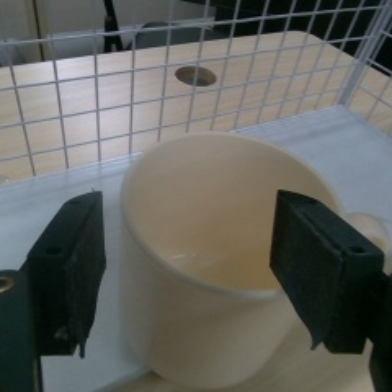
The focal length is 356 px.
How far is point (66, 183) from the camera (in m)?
0.254
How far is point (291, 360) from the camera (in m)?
0.196
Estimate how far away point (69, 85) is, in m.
0.377
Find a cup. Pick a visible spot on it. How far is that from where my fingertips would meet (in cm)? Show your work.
Where the fingertips would meet: at (185, 219), depth ≈ 11.4 cm
Cup: at (209, 262), depth ≈ 20.4 cm
Forward = object depth − fingertip depth = 20.4 − 11.4 = 9.0 cm
Right of the fingertips ≈ 2.2 cm
Down from the fingertips ≈ 3.0 cm
Straight-line distance = √(forward² + right² + down²) = √(9.0² + 2.2² + 3.0²) = 9.7 cm
